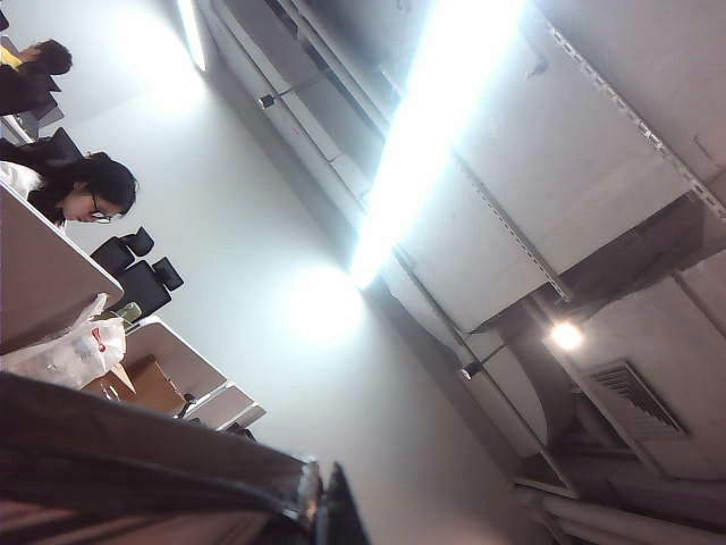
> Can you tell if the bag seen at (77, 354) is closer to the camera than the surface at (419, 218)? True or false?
True
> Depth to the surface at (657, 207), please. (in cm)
204.2 centimeters
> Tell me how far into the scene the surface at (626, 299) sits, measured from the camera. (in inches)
117.4 inches
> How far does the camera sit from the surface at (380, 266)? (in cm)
488.5 centimeters
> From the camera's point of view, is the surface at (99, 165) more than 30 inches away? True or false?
True
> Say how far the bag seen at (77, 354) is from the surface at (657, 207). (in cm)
204.0 centimeters
